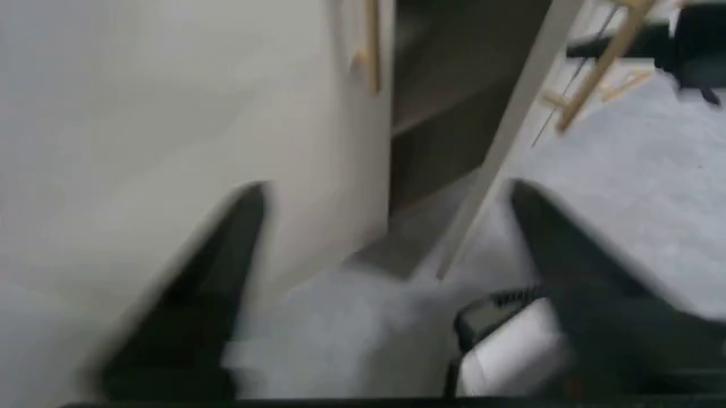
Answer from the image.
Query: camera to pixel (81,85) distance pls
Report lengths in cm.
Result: From the viewpoint of this photo, pixel (81,85) is 23.6 cm away.
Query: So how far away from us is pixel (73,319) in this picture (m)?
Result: Pixel (73,319) has a depth from the camera of 0.405 m.
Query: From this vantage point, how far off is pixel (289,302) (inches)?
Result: From where the picture was taken, pixel (289,302) is about 31.7 in away.
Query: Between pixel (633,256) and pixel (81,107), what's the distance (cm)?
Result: From pixel (633,256) to pixel (81,107) it is 106.9 cm.
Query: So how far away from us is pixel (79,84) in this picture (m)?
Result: From the lens, pixel (79,84) is about 0.235 m away.
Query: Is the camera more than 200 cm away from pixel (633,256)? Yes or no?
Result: no
